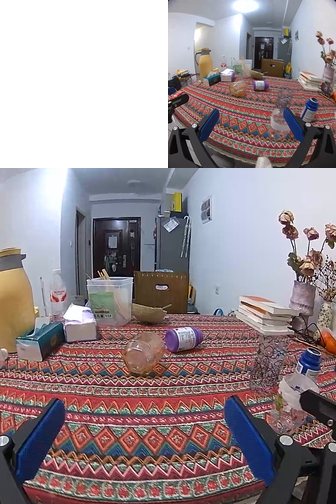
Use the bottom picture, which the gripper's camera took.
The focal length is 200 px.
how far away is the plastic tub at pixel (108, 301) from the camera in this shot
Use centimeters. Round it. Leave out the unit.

68

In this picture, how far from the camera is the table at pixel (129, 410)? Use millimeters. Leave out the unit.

319

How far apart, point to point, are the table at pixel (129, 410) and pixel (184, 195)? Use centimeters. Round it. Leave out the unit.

389

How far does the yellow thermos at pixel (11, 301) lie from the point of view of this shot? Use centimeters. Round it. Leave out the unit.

42

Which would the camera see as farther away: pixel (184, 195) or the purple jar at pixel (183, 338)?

pixel (184, 195)

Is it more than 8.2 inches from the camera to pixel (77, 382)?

yes

